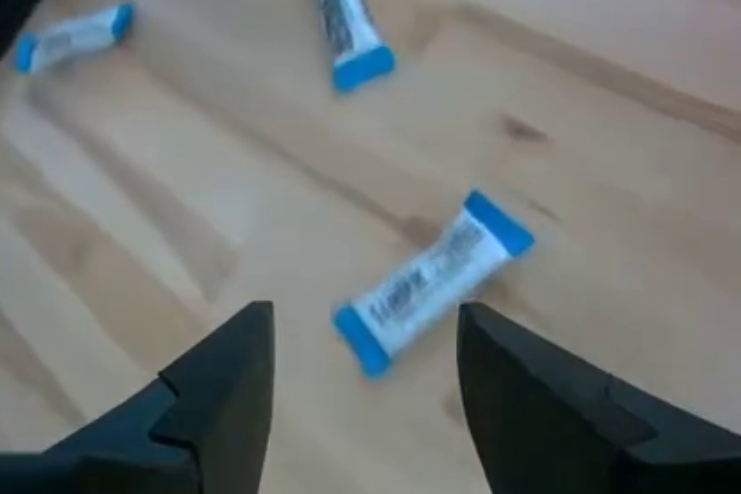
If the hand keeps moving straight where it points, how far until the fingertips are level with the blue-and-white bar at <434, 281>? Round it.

14 cm.

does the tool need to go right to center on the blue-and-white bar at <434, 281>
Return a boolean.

True

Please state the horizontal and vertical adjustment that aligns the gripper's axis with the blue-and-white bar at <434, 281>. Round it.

4 cm to the right, 6 cm down.

